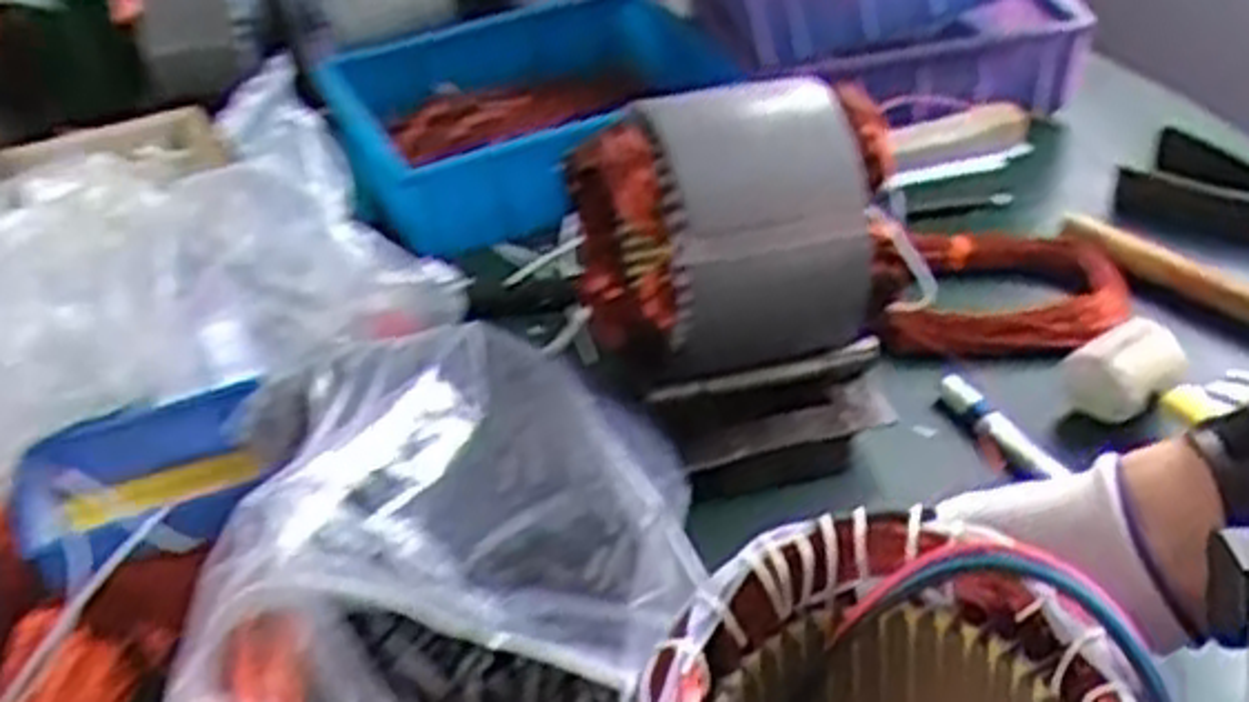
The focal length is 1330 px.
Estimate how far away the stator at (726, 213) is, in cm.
79.1
